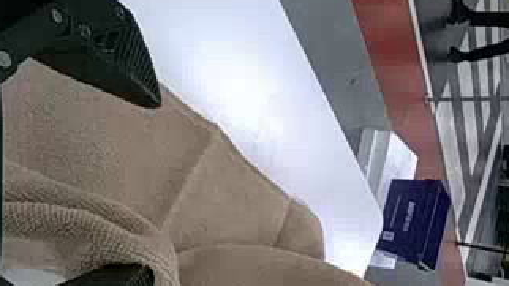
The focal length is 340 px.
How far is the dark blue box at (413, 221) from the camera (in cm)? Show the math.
Physical size ≈ 50.9 cm
Endpoints: (405, 260), (423, 180)
Size in the image = √((423 - 405)² + (260 - 180)²) = 82 px
Depth = focal length × physical size / size in the image = 340 × 50.9 / 82 = 211.0 cm
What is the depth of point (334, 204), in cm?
61.5
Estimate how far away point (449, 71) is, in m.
3.791
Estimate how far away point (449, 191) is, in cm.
438.1
